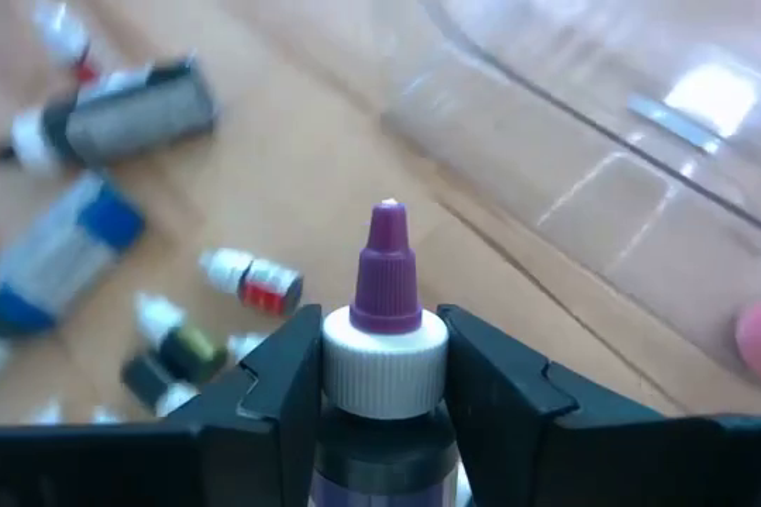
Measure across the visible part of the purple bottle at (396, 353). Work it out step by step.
True span: about 2.3 cm
Edge pixels: (323, 353), (446, 353)
Span in the image = 446 - 323 = 123 px
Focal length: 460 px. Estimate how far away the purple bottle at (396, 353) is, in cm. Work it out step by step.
Depth = focal length * true span / span in the image = 460 * 2.3 / 123 = 8.6 cm
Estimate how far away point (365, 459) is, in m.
0.082
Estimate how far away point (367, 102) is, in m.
0.254
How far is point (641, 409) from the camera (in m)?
0.062
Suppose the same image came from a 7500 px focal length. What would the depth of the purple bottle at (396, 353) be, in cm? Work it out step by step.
Depth = focal length * true span / span in the image = 7500 * 2.3 / 123 = 140.2 cm
